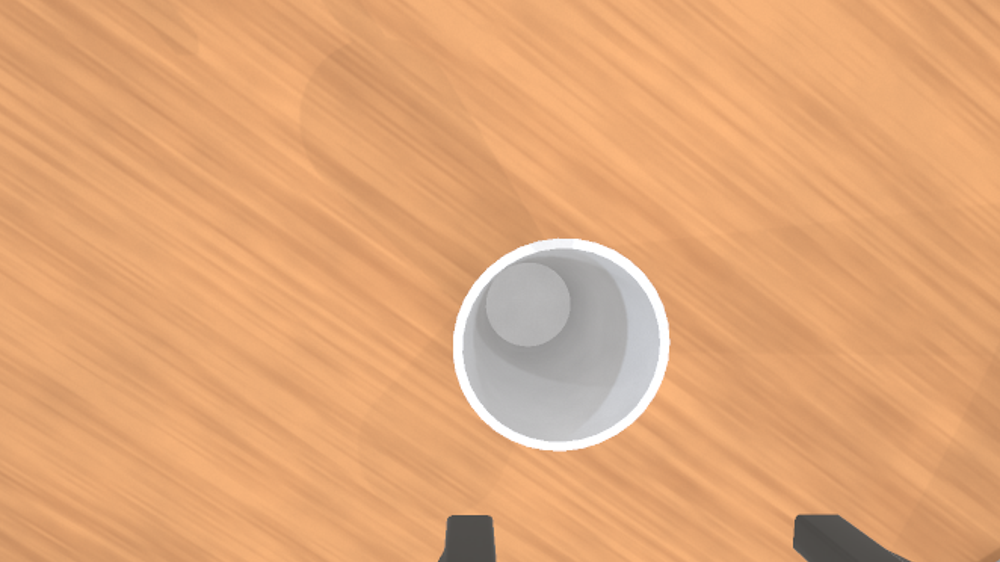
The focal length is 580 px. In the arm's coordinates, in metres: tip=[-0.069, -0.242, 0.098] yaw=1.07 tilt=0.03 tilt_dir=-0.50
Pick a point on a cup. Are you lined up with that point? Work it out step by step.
Cup: at (561, 345)
Spot straight below the gripper: (556, 380)
Offset right in the picture ≈ 0.007 m
Offset up in the picture ≈ 0.007 m
Picture right, in the arm's axes = (cos(yaw), sin(yaw)) = (cos(1.07), sin(1.07)) = (0.480, 0.877)
Picture up, in the arm's axes = (-sin(yaw), cos(yaw)) = (-0.877, 0.480)
Move = offset right * picture right + offset up * picture up = 0.007 * (0.480, 0.877) + 0.007 * (-0.877, 0.480) = (-0.003, 0.009) m
Target = tip + move = (-0.069, -0.242) + (-0.003, 0.009) = (-0.072, -0.233) m
Distance to move = sqrt((-0.003)^2 + 0.009^2) = 0.009 m
Lined up (within 0.02 m)? 0.009 < 0.02, so yes
